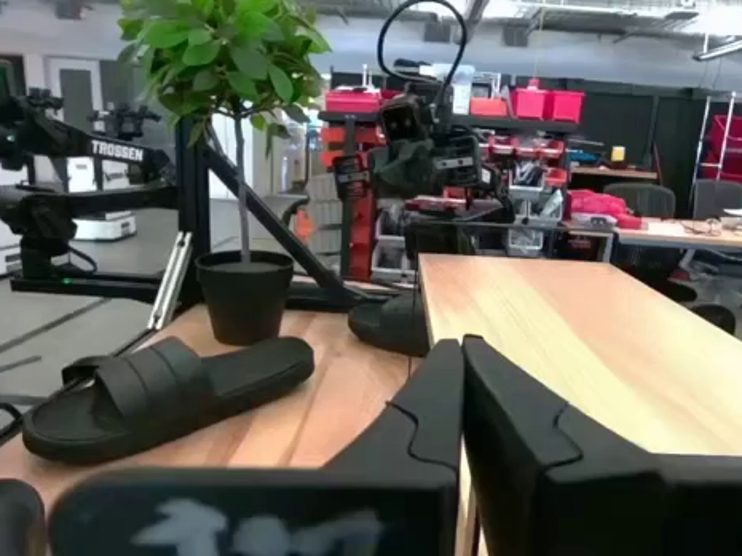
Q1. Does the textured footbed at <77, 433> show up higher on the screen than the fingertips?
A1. No.

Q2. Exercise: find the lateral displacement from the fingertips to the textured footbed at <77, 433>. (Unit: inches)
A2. Lining my fingers up with the textured footbed at <77, 433> takes a sideways move of 10.3 inches to the left.

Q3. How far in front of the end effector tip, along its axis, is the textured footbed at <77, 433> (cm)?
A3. The approach depth from the fingertips to the textured footbed at <77, 433> is about 22.3 centimetres.

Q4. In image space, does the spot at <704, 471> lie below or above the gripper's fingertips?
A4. In the picture, the spot at <704, 471> is below the gripper's fingertips.

